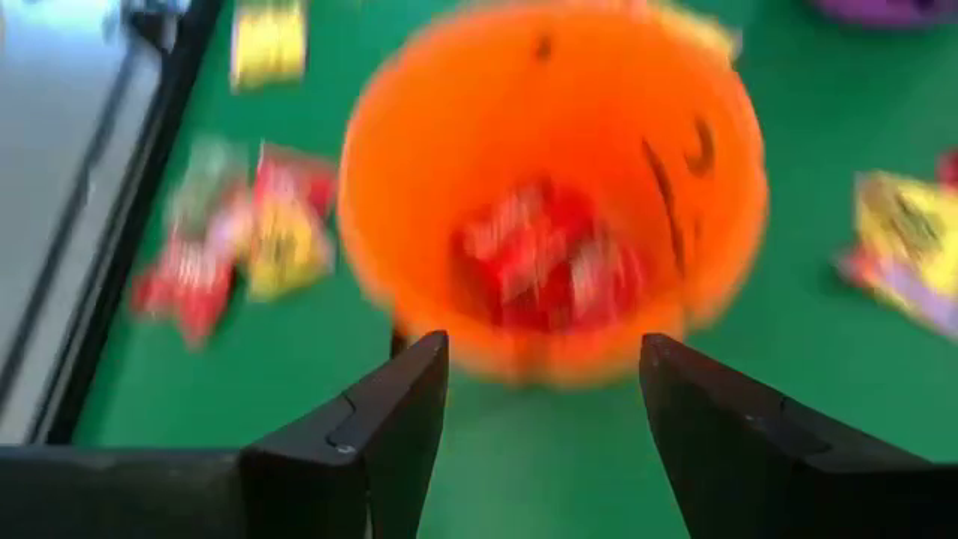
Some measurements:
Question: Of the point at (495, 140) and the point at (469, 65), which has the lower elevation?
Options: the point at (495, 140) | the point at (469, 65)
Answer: the point at (495, 140)

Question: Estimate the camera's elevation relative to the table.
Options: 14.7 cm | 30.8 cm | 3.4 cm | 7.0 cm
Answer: 30.8 cm

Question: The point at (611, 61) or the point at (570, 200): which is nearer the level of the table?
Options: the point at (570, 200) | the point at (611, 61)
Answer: the point at (570, 200)

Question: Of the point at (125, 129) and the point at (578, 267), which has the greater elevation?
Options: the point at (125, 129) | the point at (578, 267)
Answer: the point at (578, 267)

